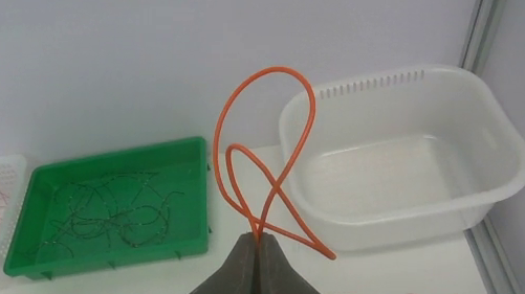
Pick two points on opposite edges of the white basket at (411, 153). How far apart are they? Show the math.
Real size ~ 29.4 cm
Opposite edges: (390, 71), (422, 239)
Size in pixels = sqrt((422 - 390)**2 + (239 - 71)**2) = 171 px
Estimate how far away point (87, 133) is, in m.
0.801
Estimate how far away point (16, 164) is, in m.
0.811
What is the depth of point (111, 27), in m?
0.623
